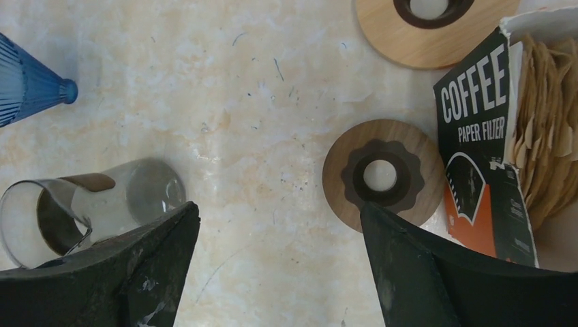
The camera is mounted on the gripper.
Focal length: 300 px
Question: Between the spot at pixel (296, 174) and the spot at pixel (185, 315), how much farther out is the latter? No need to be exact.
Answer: 50 mm

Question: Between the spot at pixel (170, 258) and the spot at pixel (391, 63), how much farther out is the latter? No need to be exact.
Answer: 154 mm

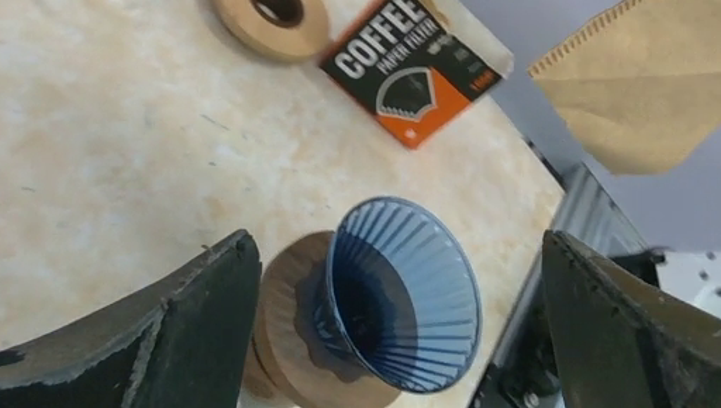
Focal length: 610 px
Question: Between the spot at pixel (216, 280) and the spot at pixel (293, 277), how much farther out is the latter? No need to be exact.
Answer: 203 mm

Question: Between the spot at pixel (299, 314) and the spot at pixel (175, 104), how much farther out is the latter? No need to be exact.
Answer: 182 mm

